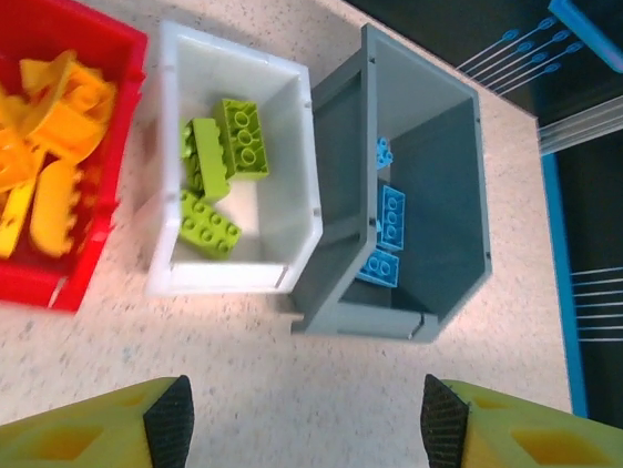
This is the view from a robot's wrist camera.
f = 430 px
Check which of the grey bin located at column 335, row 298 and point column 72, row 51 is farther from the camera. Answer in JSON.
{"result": "grey bin located at column 335, row 298"}

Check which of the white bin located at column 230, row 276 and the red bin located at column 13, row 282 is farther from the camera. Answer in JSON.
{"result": "white bin"}

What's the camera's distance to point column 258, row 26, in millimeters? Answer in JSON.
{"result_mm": 438}

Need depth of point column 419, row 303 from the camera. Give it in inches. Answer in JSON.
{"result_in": 16.8}

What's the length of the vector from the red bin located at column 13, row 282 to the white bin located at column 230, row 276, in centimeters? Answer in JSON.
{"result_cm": 13.4}

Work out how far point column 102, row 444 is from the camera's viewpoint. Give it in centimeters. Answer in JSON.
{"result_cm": 6.1}

